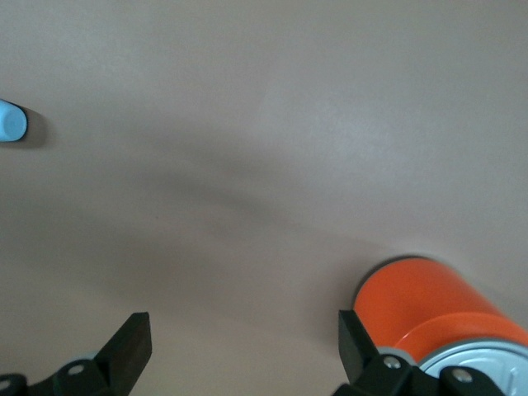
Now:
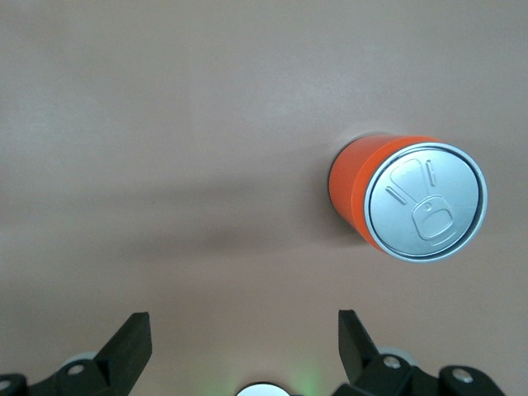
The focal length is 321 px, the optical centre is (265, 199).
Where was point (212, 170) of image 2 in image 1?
[237, 213]
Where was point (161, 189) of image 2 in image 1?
[171, 207]
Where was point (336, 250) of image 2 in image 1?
[331, 359]
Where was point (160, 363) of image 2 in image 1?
hidden
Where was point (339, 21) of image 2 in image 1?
[460, 118]
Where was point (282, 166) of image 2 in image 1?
[317, 245]
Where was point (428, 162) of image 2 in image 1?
[514, 374]
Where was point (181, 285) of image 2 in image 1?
hidden
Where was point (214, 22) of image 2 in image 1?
[317, 54]
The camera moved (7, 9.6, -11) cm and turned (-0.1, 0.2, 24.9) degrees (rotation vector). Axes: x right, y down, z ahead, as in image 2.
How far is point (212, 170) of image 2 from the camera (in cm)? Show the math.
Same point in image 1: (237, 213)
Lens distortion: small
Without the rotation = (237, 213) rotated by (0.1, -0.2, -24.9) degrees = (244, 223)
Disparity in y = 223 - 170 = 53 px
Pixels from centre = 223 - 199 = 24 px
Depth = (focal length × move down - pixels from centre × move ahead) / disparity = (321 × 9.6 - 24 × (-11)) / 53 = (3081.6 - (-264)) / 53 = 3345.6 / 53 = 63.1 cm
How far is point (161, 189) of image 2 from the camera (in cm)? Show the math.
Same point in image 1: (171, 207)
Lens distortion: small
Without the rotation = (171, 207) rotated by (0.1, -0.2, -24.9) degrees = (182, 246)
Disparity in y = 246 - 189 = 57 px
Pixels from centre = 246 - 199 = 47 px
Depth = (focal length × move down - pixels from centre × move ahead) / disparity = (321 × 9.6 - 47 × (-11)) / 57 = (3081.6 - (-517)) / 57 = 3598.6 / 57 = 63.1 cm
